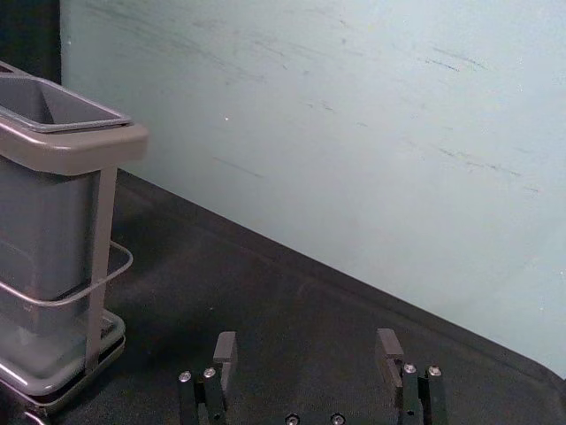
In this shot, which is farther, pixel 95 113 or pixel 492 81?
pixel 492 81

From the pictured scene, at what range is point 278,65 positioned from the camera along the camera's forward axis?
25.63 inches

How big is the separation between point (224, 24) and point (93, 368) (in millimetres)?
635

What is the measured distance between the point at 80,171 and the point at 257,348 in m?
0.202

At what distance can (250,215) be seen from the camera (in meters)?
0.782

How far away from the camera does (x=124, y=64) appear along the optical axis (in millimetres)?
751

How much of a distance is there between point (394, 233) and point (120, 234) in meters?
0.515

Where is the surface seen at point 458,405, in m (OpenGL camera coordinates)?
(0.152, -0.165, -0.297)

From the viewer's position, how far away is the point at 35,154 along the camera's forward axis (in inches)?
4.92

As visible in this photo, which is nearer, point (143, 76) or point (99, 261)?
point (99, 261)

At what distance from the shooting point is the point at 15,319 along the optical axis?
18.5 centimetres

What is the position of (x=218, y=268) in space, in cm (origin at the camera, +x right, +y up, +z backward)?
(-6.5, -5.6, -35.5)

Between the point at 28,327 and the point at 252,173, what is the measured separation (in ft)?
1.922

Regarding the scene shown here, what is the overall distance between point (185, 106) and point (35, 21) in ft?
1.152

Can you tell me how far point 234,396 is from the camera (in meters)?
0.240

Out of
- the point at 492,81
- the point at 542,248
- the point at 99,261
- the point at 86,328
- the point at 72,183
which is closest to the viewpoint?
the point at 72,183

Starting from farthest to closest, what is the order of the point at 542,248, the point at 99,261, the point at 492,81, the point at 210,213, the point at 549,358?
the point at 549,358, the point at 542,248, the point at 492,81, the point at 210,213, the point at 99,261

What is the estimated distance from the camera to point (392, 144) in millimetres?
636

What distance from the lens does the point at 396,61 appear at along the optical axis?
588 mm

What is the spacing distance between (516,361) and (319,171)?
0.445 metres

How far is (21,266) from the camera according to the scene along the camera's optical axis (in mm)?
167

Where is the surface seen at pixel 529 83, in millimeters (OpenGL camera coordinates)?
(386, 203, -540)
